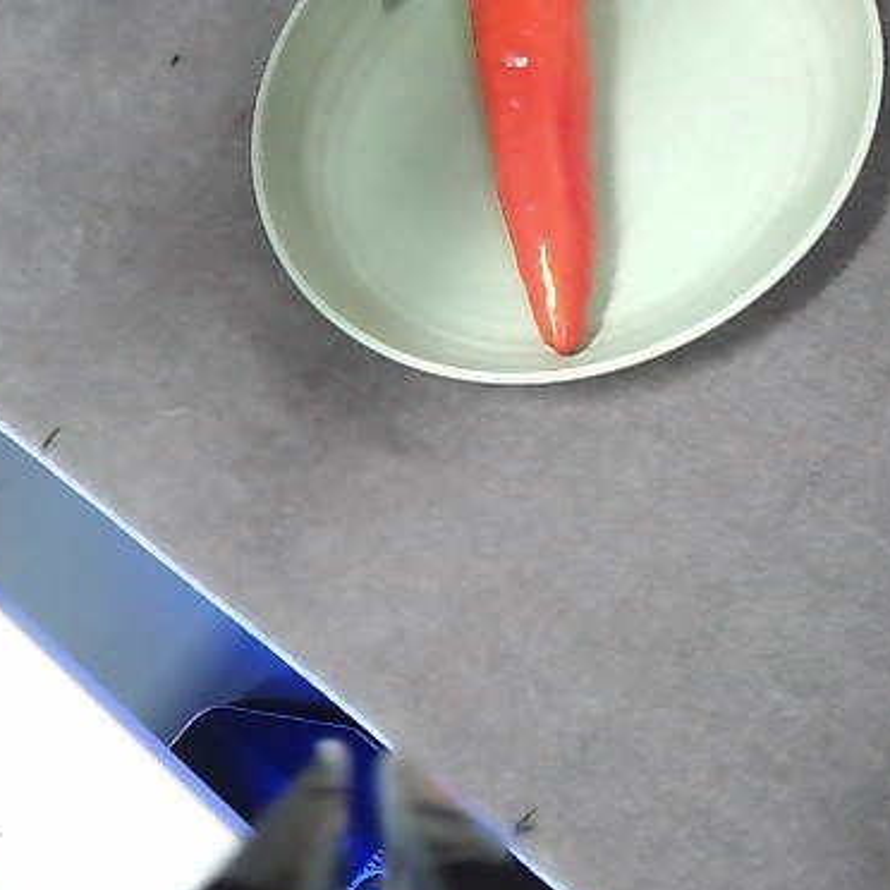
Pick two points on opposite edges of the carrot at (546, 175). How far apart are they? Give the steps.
True span ≈ 3.3 cm
Edge pixels: (495, 181), (597, 170)
Apparent span = √((597 - 495)² + (181 - 170)²) = 103 px
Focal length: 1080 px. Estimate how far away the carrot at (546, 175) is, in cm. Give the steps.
Depth = focal length × true span / apparent span = 1080 × 3.3 / 103 = 34.6 cm
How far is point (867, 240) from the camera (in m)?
0.330
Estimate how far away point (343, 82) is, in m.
0.395
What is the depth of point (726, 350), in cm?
33.4
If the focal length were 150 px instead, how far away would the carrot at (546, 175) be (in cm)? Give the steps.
Depth = focal length × true span / apparent span = 150 × 3.3 / 103 = 4.8 cm
